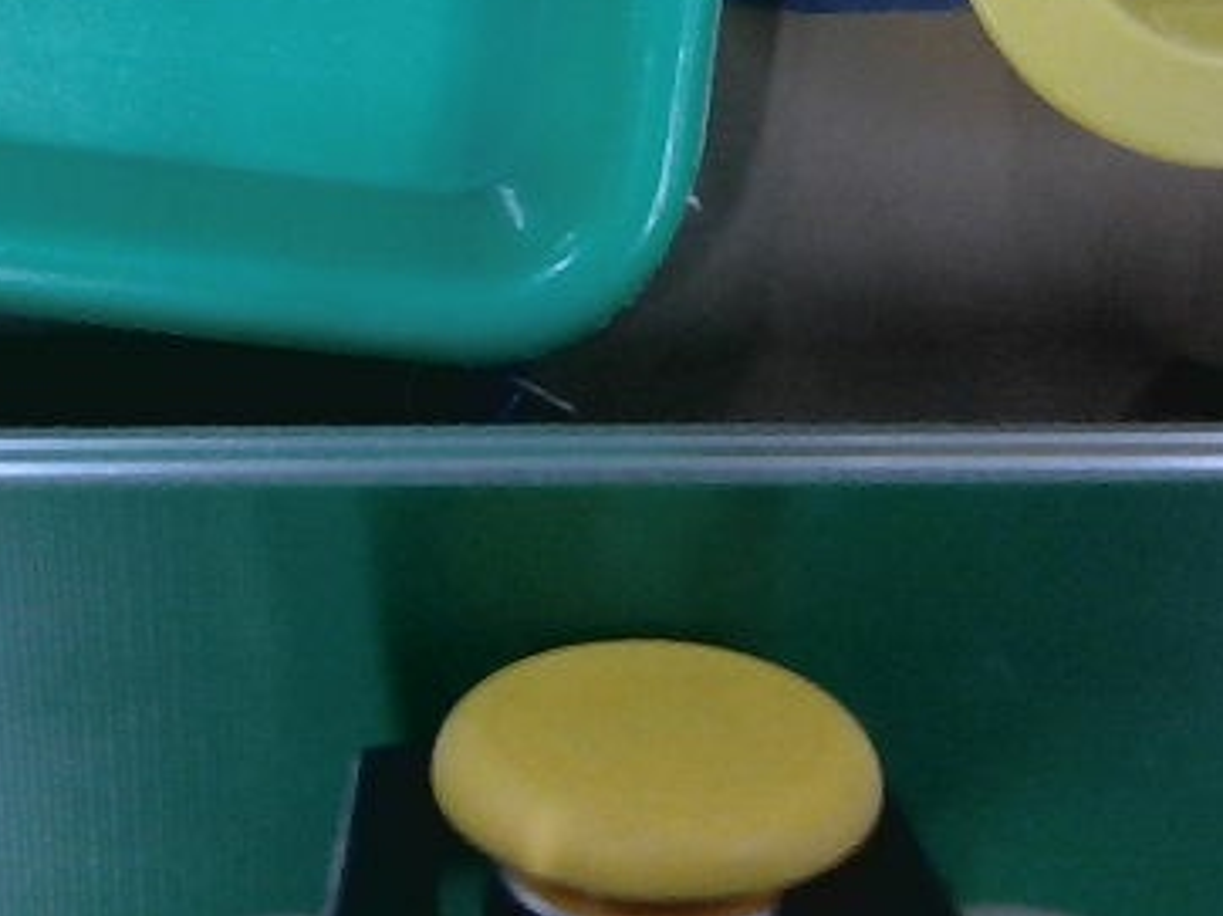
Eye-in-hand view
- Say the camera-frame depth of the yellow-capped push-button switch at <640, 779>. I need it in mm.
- 132 millimeters.
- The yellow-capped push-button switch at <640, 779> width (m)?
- 0.038 meters.
